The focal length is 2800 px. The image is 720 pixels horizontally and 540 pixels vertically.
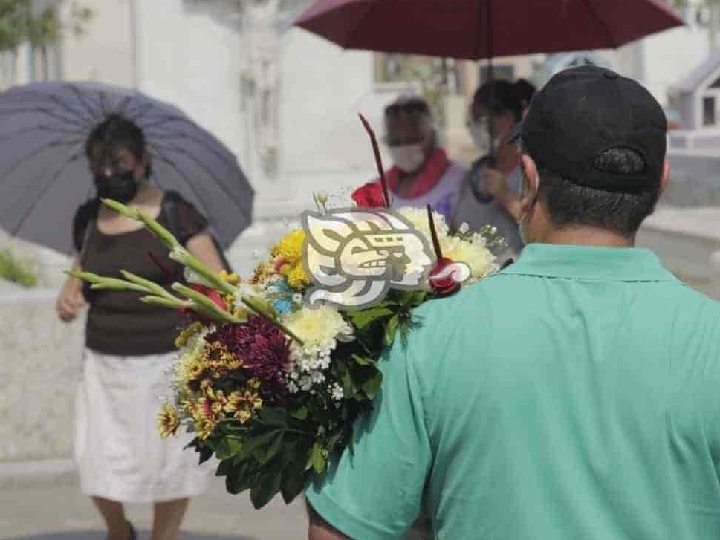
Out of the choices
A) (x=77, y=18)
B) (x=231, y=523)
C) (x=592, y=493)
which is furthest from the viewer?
(x=77, y=18)

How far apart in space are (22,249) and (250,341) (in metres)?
17.4

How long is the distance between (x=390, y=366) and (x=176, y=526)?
581 cm

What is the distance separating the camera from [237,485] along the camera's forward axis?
4.36m

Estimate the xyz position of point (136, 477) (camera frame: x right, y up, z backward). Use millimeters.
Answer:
(-762, -709, -9551)

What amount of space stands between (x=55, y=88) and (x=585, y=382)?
7052mm

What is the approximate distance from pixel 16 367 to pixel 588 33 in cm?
289

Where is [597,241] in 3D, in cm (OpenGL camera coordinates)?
(34, 4, -400)

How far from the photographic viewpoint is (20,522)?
11.5m

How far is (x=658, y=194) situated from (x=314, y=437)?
64cm

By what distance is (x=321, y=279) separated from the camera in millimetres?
4164

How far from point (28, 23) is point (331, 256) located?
30.0 meters

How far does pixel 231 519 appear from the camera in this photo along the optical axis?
11.4m

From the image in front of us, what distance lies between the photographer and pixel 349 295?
13.6ft

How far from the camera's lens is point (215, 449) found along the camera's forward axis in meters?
4.37

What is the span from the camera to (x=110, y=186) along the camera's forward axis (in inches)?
374

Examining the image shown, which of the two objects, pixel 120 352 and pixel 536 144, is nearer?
pixel 536 144

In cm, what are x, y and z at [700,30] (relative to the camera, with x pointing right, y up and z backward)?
(925, 652, -7602)

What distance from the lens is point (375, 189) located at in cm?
466

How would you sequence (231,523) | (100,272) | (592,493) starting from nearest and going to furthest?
(592,493) → (100,272) → (231,523)

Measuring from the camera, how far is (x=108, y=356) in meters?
9.61

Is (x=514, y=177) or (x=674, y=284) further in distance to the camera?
(x=514, y=177)

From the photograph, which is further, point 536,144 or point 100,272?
point 100,272
